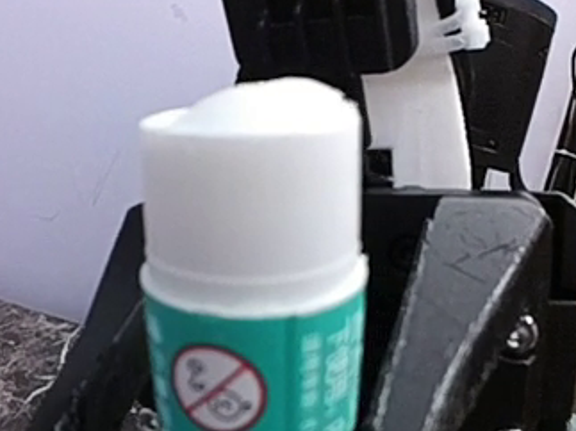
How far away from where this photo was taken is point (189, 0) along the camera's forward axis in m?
0.710

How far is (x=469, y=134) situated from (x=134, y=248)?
0.120 meters

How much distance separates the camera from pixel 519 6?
180 millimetres

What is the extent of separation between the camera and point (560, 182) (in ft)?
2.368

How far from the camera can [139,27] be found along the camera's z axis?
28.14 inches

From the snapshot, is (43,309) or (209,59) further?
(43,309)

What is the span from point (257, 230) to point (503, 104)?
159 mm

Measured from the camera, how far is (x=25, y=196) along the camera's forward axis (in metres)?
0.748

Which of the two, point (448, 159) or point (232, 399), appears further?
point (448, 159)

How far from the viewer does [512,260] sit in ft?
0.300

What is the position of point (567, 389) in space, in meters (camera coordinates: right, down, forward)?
(0.065, 0.038, 0.126)

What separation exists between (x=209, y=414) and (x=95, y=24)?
745mm

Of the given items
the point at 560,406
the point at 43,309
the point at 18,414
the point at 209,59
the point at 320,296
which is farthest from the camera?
the point at 43,309

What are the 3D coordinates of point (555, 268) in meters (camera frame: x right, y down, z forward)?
(0.057, 0.010, 0.122)

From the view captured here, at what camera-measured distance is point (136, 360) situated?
0.289ft

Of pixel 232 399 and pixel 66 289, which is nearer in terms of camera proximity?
pixel 232 399

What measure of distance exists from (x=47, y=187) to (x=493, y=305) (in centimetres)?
74.5

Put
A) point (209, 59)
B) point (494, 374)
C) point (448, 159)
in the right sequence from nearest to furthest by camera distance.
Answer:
1. point (494, 374)
2. point (448, 159)
3. point (209, 59)

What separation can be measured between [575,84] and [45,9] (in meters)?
0.675

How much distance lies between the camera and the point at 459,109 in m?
0.177

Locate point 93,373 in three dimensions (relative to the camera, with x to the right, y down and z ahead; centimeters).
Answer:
(-2.7, 2.2, 7.9)

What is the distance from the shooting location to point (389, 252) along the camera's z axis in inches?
4.70

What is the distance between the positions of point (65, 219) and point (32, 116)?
0.462ft
